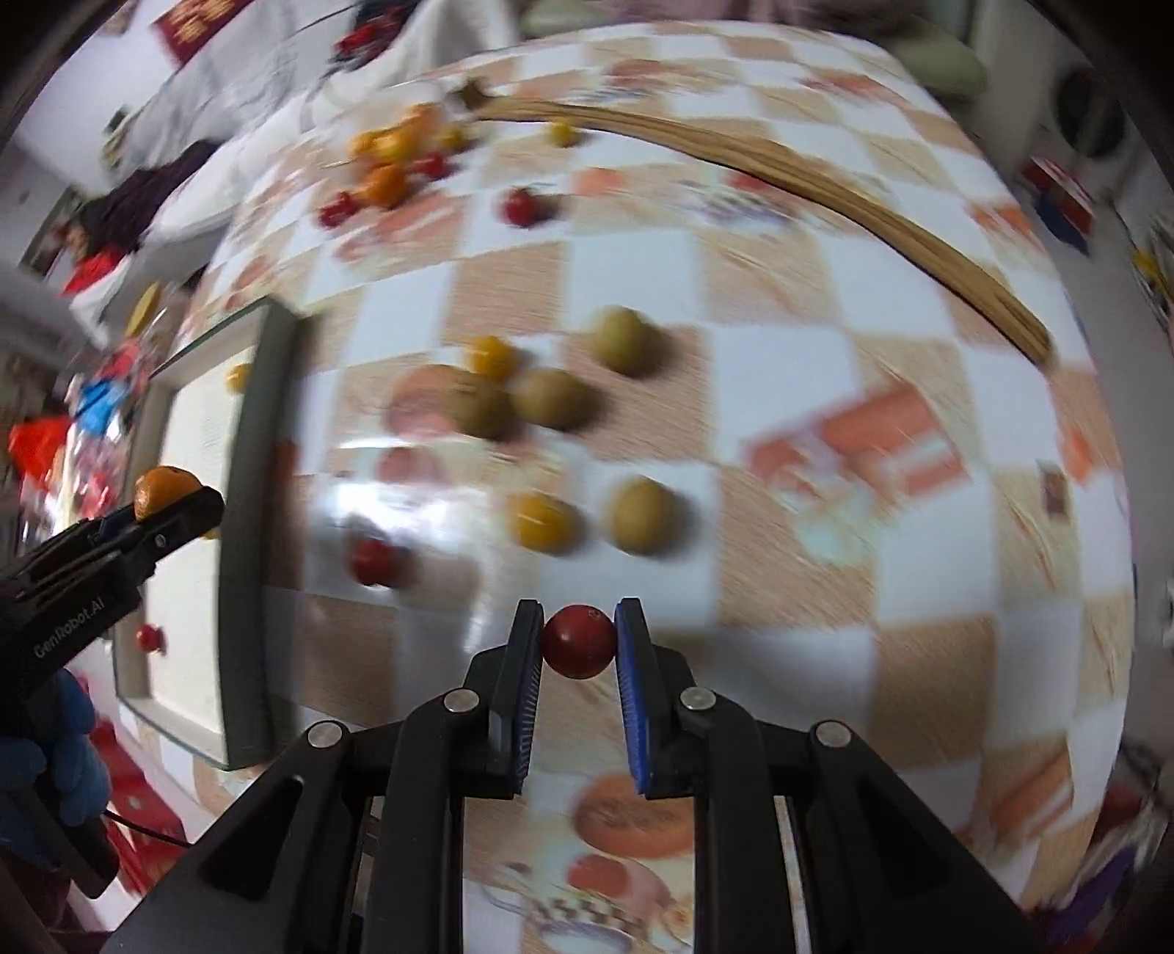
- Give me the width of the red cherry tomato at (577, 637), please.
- 0.019 m
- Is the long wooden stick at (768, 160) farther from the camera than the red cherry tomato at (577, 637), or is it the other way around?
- the long wooden stick
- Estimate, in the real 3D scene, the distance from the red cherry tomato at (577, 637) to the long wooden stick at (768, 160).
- 0.265 m
